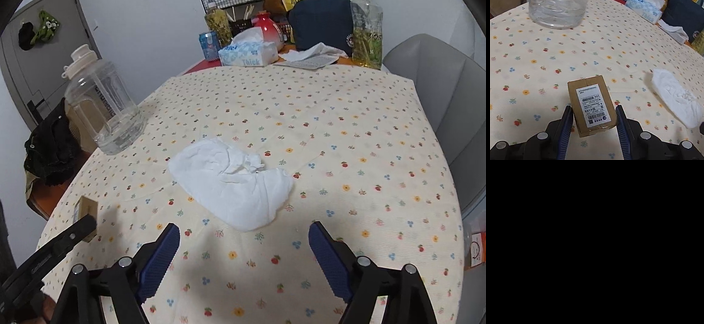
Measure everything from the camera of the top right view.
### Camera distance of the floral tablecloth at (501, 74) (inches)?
6 inches

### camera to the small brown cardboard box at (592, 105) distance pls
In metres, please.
0.11 metres

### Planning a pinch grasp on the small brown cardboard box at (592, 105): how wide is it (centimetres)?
3 centimetres

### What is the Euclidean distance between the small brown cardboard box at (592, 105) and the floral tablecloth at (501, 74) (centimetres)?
12 centimetres

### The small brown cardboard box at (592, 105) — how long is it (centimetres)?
5 centimetres

